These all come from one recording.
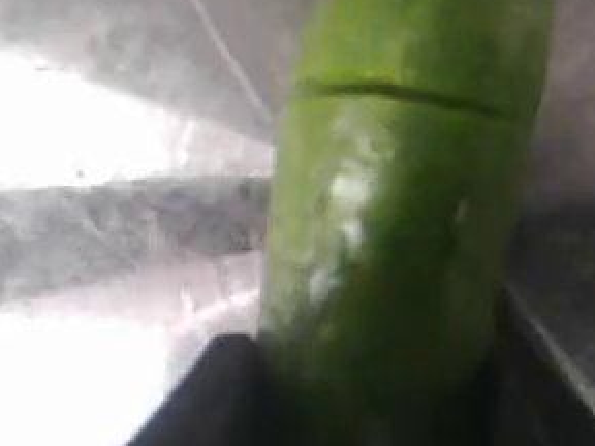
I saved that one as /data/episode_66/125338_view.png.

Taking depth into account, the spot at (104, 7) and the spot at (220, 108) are 17 mm apart.
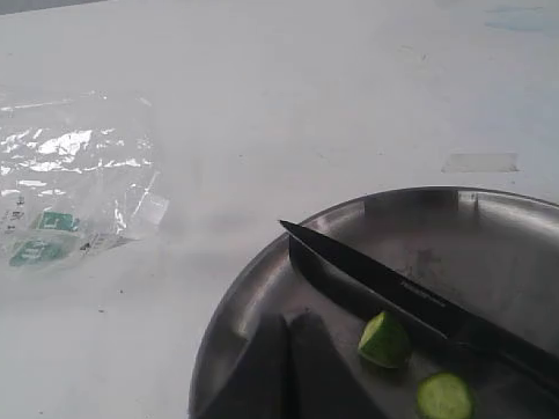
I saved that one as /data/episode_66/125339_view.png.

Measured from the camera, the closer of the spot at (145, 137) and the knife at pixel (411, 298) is the knife at pixel (411, 298).
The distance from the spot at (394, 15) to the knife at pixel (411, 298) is 375 mm.
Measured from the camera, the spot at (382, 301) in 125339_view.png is 295 mm away.
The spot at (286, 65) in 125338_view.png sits 115 mm from the camera.
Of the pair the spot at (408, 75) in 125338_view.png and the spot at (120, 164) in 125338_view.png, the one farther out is the spot at (120, 164) in 125338_view.png.
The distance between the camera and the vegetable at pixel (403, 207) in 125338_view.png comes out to 97 mm.
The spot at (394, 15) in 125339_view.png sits 571 mm from the camera.
